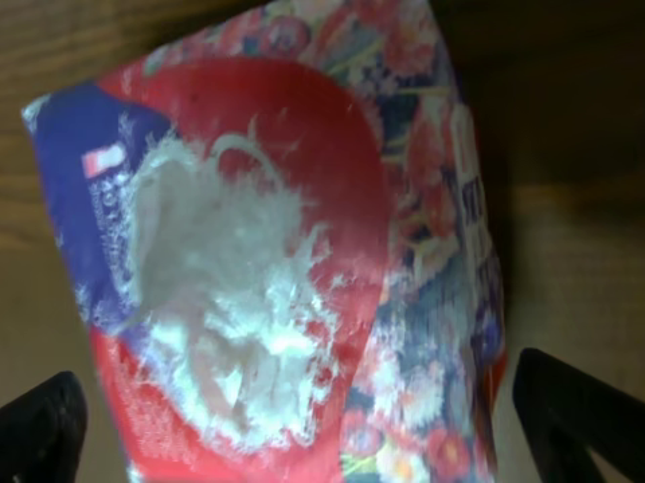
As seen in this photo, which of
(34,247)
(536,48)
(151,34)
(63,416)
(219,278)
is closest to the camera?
(63,416)

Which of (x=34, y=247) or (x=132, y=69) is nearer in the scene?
(x=132, y=69)

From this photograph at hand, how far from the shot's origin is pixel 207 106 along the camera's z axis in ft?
0.33

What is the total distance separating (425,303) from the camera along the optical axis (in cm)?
10.0

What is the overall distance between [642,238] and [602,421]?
81 mm

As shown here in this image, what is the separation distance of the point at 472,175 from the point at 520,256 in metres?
0.05

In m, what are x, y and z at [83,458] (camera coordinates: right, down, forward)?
(-0.132, 0.120, 0.230)

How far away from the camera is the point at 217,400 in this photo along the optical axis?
11.8 centimetres

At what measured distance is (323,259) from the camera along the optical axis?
0.10 meters

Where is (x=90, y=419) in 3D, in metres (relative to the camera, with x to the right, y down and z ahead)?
(-0.123, 0.094, 0.220)

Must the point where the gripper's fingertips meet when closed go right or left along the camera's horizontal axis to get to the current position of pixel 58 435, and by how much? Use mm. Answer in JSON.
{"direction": "left", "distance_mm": 44}

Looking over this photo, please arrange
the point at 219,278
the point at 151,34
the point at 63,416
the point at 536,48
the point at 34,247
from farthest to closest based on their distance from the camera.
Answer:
the point at 34,247
the point at 151,34
the point at 536,48
the point at 219,278
the point at 63,416

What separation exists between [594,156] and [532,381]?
2.92 inches

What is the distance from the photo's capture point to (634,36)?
122mm

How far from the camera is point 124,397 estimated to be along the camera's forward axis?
0.13 meters

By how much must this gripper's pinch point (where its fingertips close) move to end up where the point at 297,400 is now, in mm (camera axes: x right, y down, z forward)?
(2, 7, 18)

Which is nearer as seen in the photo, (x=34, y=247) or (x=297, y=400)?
(x=297, y=400)

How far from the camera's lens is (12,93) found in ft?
0.61

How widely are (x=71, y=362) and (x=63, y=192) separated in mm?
132

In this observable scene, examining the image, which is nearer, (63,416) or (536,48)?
(63,416)

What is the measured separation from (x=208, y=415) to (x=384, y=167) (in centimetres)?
8.4

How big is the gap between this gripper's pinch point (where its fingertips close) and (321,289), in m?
0.03

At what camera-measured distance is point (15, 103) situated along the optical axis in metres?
0.19

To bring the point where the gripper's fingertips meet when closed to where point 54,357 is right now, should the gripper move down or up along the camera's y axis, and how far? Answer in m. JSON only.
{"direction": "down", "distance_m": 0.027}

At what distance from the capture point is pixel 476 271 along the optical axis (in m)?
0.10

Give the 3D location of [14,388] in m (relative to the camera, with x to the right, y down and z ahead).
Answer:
(-0.177, 0.085, 0.235)

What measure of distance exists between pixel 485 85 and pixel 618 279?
0.230ft
